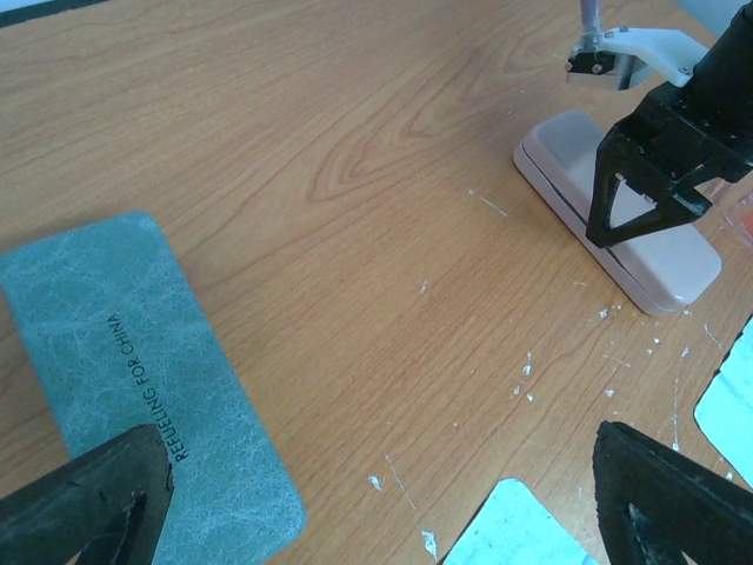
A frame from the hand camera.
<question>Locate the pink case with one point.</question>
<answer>column 618, row 212</answer>
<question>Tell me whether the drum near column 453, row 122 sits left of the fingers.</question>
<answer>Drum not visible</answer>
